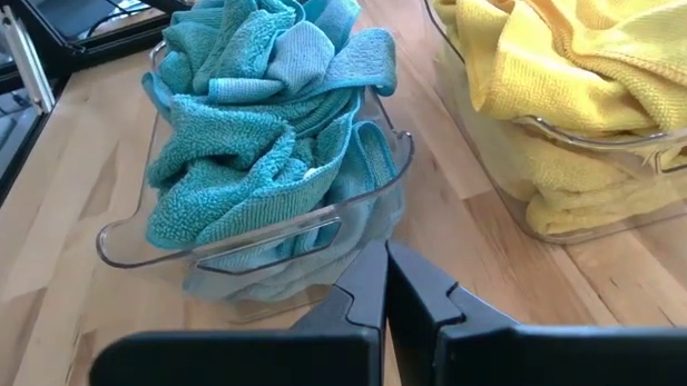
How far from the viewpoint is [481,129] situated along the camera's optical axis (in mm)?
273

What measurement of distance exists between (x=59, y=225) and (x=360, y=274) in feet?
1.322

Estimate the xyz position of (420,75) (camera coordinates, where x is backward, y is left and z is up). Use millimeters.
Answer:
(-400, -86, 131)

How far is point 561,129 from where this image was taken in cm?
18.6

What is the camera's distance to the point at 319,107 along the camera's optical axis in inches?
9.83

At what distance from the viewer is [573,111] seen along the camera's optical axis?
183 mm

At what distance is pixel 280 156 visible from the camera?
196 millimetres

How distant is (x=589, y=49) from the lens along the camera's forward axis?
0.203 metres

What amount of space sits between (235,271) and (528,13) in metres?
0.223

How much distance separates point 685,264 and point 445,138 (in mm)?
189

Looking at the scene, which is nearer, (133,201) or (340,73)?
(340,73)

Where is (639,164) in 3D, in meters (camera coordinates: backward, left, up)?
(-0.188, -0.158, 0.015)

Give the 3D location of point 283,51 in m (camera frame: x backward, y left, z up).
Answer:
(-0.234, 0.039, 0.091)

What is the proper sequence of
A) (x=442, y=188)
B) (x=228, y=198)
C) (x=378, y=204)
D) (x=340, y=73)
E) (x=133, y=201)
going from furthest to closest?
(x=133, y=201) → (x=442, y=188) → (x=340, y=73) → (x=378, y=204) → (x=228, y=198)

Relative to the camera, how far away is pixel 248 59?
0.227 m

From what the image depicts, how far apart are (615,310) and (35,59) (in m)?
0.736

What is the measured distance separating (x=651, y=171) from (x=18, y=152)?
2.117ft

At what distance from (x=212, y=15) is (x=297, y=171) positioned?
190 millimetres

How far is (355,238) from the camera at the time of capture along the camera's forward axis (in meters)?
0.204

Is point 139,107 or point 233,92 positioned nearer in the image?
point 233,92

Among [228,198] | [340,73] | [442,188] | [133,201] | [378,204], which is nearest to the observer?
[228,198]

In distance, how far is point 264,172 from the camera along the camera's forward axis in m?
0.182

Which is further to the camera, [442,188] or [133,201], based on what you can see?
[133,201]
